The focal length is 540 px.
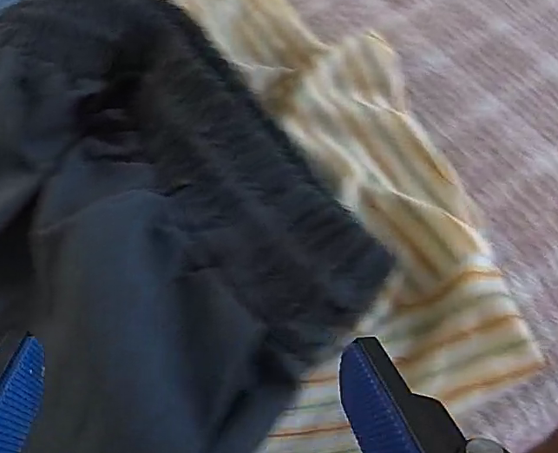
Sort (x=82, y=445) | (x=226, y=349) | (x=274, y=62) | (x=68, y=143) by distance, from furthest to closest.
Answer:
(x=274, y=62) > (x=68, y=143) > (x=226, y=349) > (x=82, y=445)

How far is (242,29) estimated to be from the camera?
0.299 metres

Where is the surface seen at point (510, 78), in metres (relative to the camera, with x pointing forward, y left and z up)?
(0.256, -0.124, 0.074)

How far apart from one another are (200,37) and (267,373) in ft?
0.501

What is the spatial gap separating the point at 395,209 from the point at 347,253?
0.039 m

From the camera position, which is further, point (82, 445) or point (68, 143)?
point (68, 143)

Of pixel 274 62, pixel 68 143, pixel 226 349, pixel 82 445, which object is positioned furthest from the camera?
pixel 274 62

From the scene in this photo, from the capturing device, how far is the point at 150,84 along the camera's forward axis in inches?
9.42

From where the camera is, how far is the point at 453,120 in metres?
0.248

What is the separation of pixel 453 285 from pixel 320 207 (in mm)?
59

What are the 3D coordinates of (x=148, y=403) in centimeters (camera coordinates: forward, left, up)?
(16.2, 4.0, -5.7)

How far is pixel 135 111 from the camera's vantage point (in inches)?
9.43

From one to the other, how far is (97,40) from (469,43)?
19.7 cm

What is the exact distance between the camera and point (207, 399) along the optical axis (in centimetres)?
17.4

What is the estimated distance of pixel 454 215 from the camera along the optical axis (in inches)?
8.53

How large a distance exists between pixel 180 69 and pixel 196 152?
0.043 meters

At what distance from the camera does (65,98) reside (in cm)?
23.7

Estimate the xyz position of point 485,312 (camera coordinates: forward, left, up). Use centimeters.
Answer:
(18.4, -7.6, -3.1)

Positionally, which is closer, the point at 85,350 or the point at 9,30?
the point at 85,350

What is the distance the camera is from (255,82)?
0.876 ft

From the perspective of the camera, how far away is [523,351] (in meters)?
0.175

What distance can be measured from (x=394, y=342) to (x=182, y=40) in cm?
16.2

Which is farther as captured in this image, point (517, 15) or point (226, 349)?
point (517, 15)
